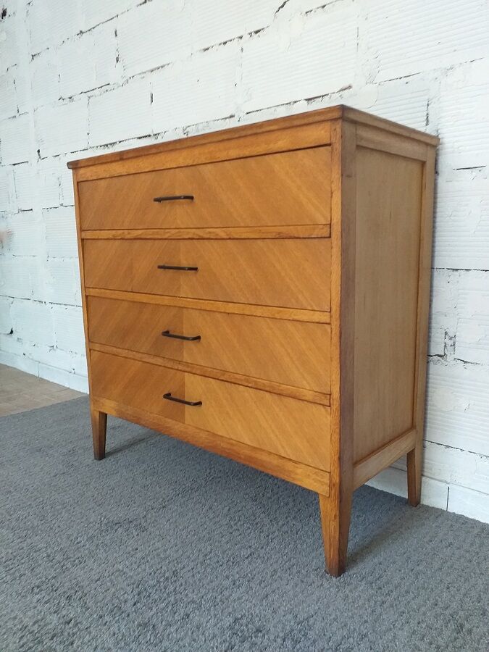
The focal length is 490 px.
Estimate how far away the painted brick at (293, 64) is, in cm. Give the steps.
Opposite edges: (242, 55), (357, 55)
Physical size ~ 32.6 cm
Size in pixels = 357 - 242 = 115 px
Depth = focal length * physical size / size in pixels = 490 * 32.6 / 115 = 138.9 cm
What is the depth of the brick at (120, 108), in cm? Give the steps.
Opposite edges: (132, 80), (132, 138)
Physical size ~ 22.4 cm
Size in pixels = 138 - 80 = 58 px
Depth = focal length * physical size / size in pixels = 490 * 22.4 / 58 = 189.2 cm
